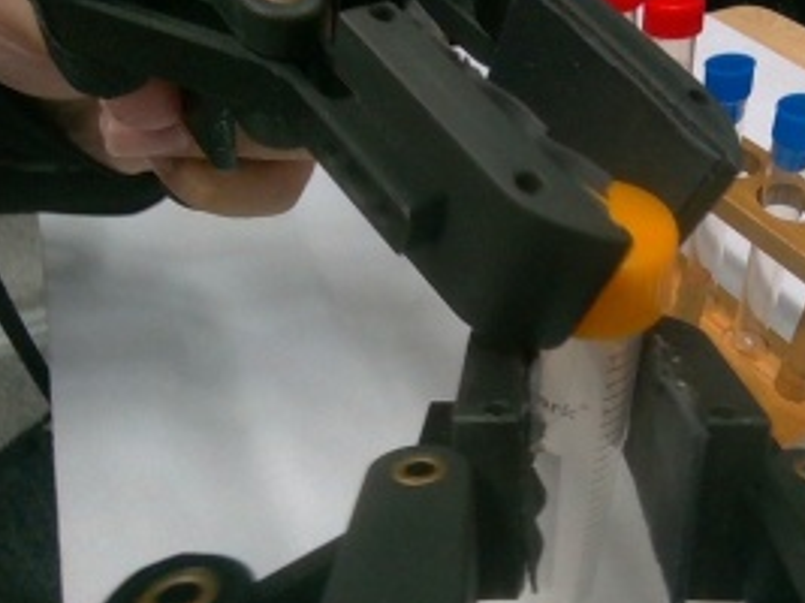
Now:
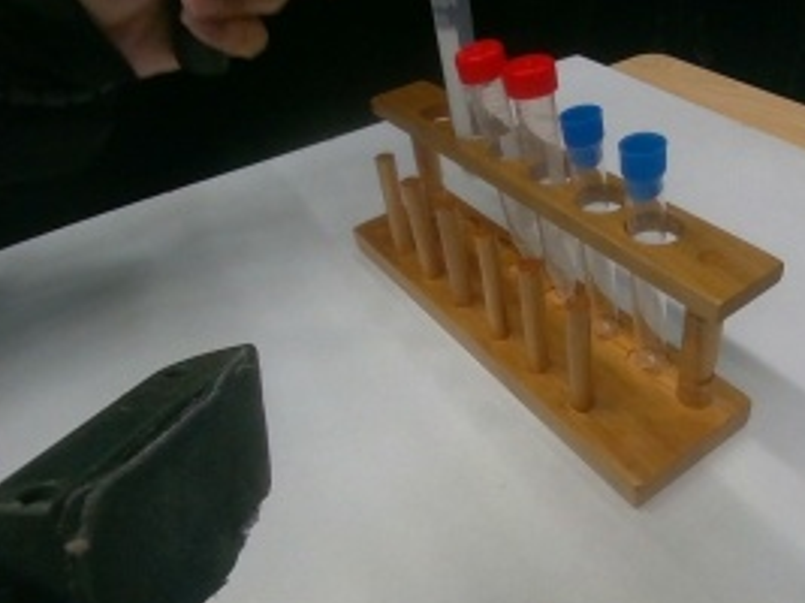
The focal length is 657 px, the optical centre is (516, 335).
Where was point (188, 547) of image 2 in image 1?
on the gripper
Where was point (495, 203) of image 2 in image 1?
hidden
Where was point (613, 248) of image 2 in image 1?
[743, 218]
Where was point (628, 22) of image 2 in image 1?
out of view
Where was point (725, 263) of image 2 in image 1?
out of view
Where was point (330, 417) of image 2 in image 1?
[398, 357]
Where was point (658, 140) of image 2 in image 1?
out of view
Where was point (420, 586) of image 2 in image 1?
hidden
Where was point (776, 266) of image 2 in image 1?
out of view
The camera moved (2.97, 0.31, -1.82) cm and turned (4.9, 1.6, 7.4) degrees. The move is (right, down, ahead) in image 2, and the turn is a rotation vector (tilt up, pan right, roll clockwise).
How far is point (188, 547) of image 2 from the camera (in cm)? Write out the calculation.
In image 1: it moves with the camera, so can't triangulate
Depth by eye ≈ 7.0 cm
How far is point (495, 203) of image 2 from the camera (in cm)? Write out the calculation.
In image 1: hidden, so can't triangulate
Depth by eye ≈ 43.0 cm
